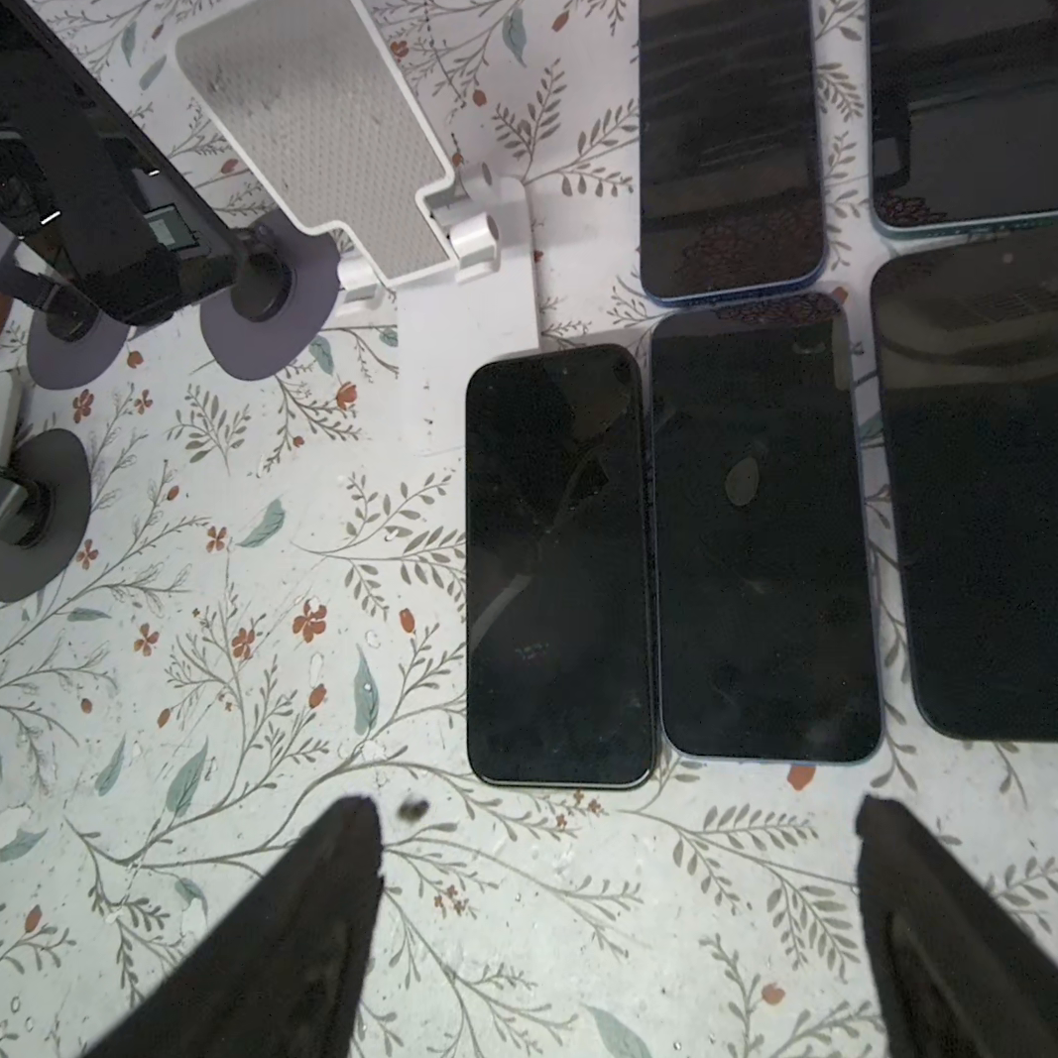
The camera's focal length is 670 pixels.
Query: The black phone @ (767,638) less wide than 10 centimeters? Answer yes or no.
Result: Yes.
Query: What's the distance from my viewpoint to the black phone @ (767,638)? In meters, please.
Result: 0.219 meters.
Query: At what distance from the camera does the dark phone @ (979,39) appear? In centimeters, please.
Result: 24.0 centimeters.
